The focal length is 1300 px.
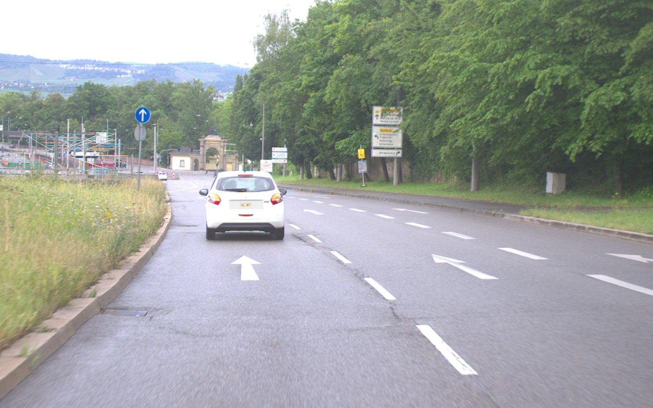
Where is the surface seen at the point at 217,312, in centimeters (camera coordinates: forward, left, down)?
(1413, 119, 117)

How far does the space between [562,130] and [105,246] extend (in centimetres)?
2731

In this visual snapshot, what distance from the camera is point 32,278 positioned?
13076 mm

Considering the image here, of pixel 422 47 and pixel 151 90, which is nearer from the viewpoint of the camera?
pixel 151 90

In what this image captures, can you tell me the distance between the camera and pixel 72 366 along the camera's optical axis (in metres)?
10.2

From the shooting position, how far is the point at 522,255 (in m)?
23.2

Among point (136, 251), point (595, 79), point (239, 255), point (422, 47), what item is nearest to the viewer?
point (136, 251)

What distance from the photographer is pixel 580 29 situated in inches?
1728

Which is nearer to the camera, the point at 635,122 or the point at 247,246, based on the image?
the point at 247,246

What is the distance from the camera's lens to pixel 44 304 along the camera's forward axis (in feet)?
37.2

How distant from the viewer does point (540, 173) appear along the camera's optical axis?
5526cm

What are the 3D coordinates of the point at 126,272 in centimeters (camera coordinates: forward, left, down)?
(1746, 270, 92)

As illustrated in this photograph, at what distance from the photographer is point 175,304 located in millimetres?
15020

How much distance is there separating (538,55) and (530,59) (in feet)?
3.06

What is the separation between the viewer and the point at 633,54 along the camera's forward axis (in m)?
46.0

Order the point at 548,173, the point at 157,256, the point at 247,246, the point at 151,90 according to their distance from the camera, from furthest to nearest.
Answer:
1. the point at 548,173
2. the point at 151,90
3. the point at 247,246
4. the point at 157,256

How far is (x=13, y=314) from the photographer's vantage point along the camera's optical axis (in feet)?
33.3

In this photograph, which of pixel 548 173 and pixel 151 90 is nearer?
pixel 151 90

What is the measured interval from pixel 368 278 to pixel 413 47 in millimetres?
50851

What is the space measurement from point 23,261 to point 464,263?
9207 millimetres

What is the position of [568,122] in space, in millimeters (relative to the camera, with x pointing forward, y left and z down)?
(42481, -7950, -2663)

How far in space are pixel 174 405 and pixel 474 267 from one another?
39.9ft

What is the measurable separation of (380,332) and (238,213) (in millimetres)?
14077
